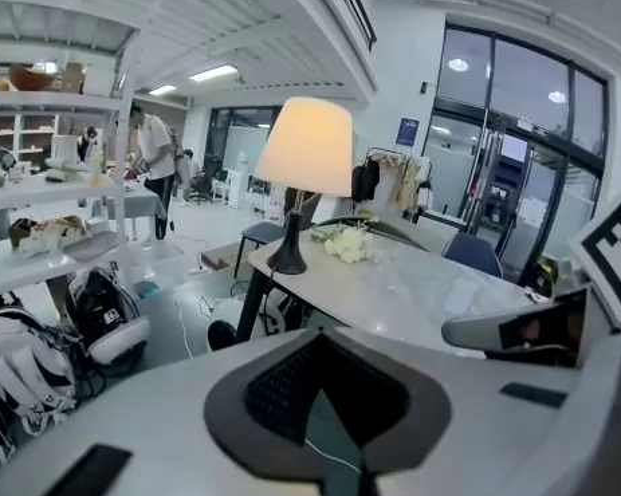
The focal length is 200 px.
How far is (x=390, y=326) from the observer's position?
35.1 centimetres

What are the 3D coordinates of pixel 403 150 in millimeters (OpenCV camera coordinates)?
(1503, -1565, 2876)

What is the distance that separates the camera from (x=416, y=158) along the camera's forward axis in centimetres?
265.4

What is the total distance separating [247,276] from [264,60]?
3345 millimetres

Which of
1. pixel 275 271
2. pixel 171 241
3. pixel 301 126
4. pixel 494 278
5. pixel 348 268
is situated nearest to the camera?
pixel 301 126

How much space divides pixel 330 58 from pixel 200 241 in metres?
2.806

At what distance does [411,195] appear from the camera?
2.736 meters

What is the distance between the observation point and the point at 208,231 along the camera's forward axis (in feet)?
9.356

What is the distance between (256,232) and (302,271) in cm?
110.4

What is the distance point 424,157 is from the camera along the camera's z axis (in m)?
2.636

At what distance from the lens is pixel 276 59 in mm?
2390

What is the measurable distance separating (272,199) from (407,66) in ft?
11.454

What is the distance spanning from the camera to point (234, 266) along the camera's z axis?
71.18 inches

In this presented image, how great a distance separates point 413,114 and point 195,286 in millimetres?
3744

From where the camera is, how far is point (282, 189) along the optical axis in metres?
3.774

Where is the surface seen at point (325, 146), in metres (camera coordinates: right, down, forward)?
(0.026, -0.182, 0.337)

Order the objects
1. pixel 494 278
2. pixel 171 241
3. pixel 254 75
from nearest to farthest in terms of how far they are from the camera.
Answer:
pixel 494 278, pixel 171 241, pixel 254 75

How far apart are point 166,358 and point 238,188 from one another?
3.961 metres

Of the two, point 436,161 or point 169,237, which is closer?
point 169,237

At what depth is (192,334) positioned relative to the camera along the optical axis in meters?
1.041

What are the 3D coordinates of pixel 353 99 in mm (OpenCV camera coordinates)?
(752, -2616, 2995)

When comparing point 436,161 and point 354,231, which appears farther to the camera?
point 436,161
